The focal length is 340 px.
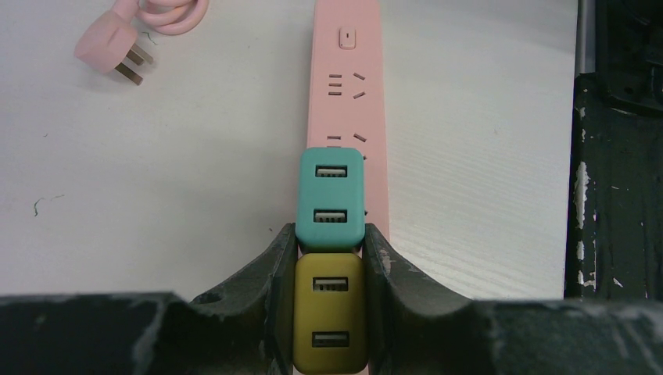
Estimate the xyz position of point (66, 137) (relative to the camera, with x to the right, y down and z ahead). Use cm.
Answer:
(-17.1, -3.2, 21.2)

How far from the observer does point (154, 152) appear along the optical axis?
0.211 metres

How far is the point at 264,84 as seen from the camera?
0.763 ft

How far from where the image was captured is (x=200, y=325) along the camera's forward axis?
4.0cm

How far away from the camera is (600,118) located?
0.773 feet

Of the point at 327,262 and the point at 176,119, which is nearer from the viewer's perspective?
the point at 327,262

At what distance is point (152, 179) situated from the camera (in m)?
0.204

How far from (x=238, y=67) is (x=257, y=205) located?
0.104 metres

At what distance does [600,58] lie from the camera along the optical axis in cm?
25.0

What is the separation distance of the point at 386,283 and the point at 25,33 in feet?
1.024

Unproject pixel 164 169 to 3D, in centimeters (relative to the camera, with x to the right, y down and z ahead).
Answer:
(-10.6, -1.2, 20.7)

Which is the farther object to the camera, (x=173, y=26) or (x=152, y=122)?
(x=173, y=26)

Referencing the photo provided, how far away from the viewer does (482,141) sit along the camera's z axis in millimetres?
225

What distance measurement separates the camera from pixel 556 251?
20.0cm

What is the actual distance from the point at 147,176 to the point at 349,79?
0.446 feet

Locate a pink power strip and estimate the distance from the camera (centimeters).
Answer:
(347,71), 20.3 centimeters

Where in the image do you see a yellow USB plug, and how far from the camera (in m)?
(331, 312), 0.113 m

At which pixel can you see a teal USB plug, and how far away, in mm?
[331,198], 126 mm

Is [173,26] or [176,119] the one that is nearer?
[176,119]

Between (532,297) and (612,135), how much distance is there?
0.436 ft
